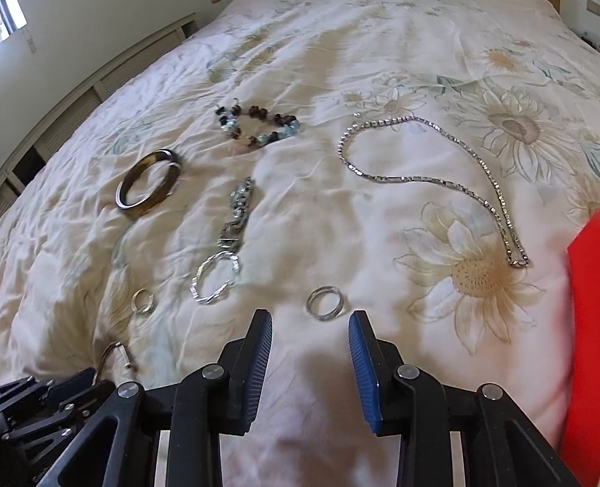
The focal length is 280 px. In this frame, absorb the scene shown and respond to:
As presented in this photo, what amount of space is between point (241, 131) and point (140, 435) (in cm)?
24.5

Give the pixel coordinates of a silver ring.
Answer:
(325, 298)

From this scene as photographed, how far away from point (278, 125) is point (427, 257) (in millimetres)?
179

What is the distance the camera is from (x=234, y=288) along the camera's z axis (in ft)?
0.541

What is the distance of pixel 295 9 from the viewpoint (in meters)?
0.676

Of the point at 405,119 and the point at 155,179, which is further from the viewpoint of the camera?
the point at 155,179

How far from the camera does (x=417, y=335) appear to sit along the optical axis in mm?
123

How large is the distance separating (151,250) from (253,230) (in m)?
0.086

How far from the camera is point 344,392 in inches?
4.49

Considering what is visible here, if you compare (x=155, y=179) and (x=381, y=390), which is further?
(x=155, y=179)

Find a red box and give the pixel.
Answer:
(592, 323)

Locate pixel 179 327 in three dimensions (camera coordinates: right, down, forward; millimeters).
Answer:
(-74, 51, 158)

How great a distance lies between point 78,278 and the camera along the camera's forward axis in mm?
184

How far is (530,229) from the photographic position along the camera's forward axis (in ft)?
0.432

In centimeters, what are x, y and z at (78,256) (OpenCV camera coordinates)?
(-19.7, 1.1, 19.6)

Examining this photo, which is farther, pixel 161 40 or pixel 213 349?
pixel 161 40

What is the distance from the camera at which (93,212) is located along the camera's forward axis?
0.236 m

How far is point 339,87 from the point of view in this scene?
0.883 ft

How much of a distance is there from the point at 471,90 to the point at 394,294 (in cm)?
23.6
